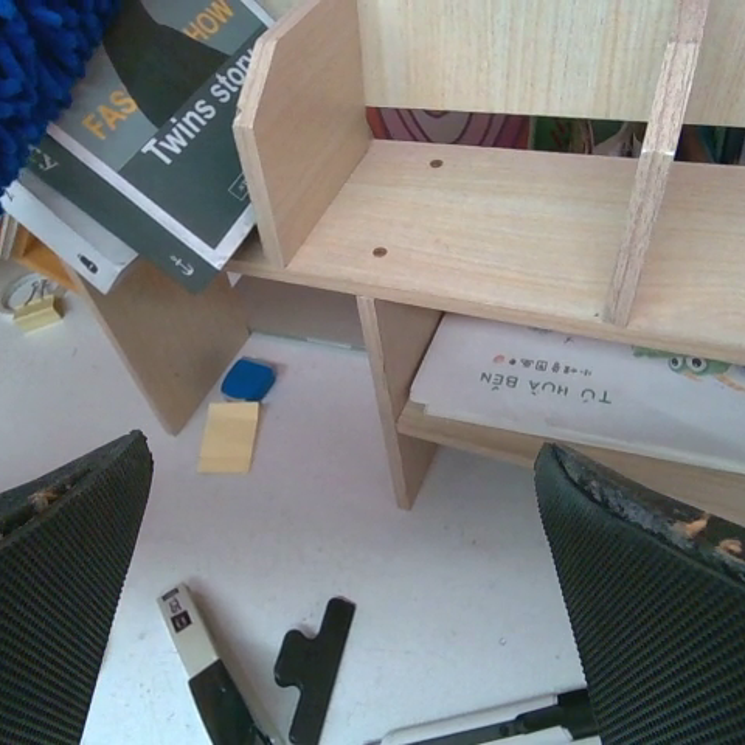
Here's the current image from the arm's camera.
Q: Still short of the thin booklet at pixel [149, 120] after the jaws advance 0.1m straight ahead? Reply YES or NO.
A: YES
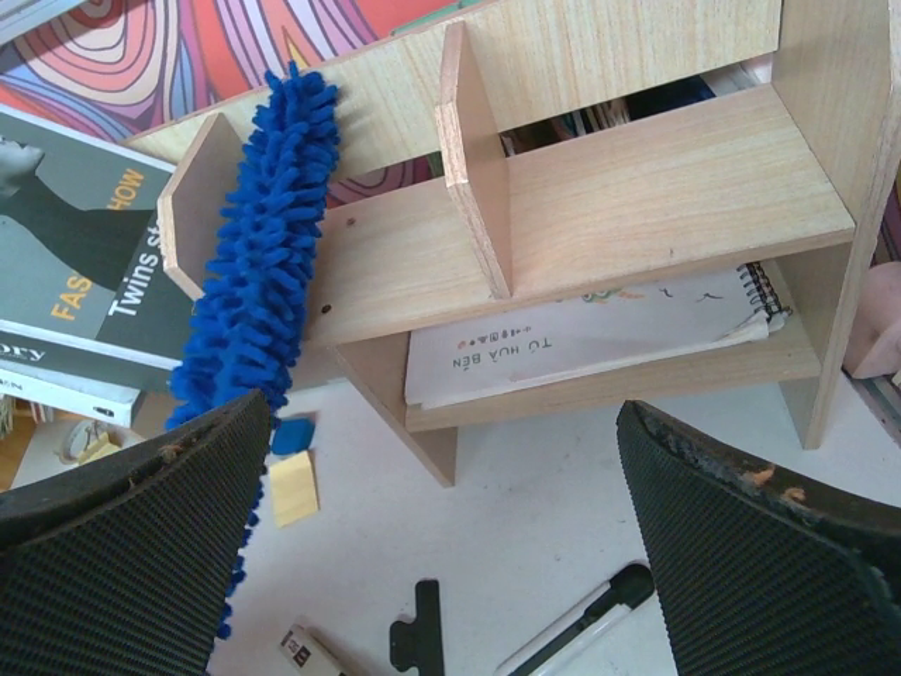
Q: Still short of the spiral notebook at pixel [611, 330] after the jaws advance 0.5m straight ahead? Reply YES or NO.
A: NO
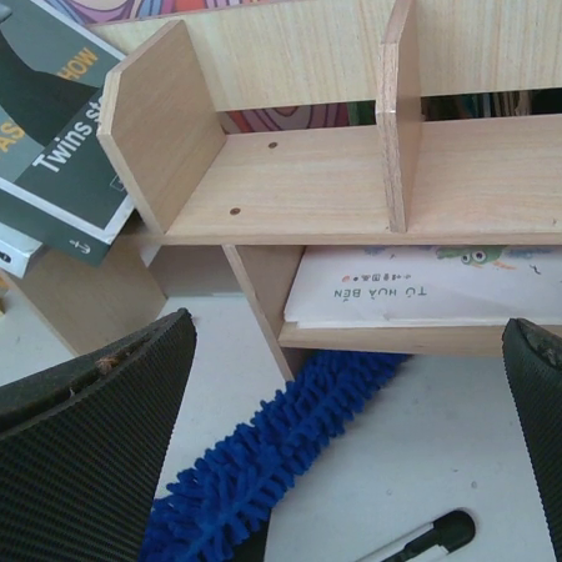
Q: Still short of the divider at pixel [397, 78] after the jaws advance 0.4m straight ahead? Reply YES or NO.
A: NO
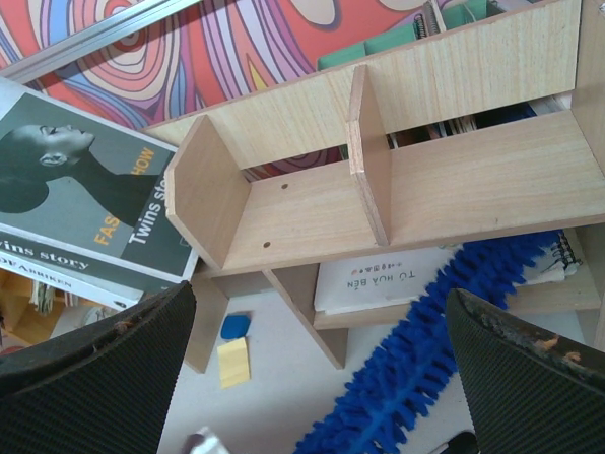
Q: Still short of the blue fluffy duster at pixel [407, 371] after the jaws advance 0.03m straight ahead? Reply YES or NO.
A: YES
